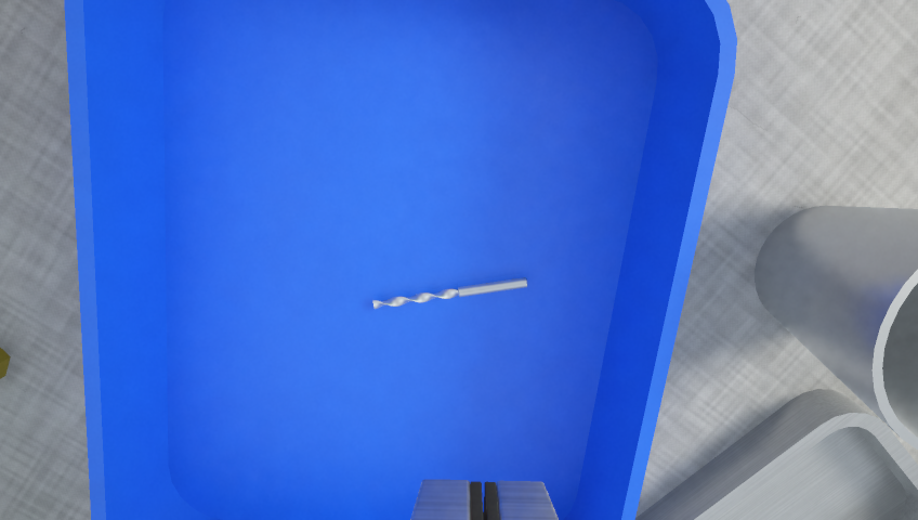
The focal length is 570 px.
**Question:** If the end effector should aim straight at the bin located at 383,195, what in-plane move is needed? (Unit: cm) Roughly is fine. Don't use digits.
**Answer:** Left: three centimetres / up: five centimetres.

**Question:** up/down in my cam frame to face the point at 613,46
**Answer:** Up.

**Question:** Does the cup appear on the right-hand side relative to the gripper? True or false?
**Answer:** True.

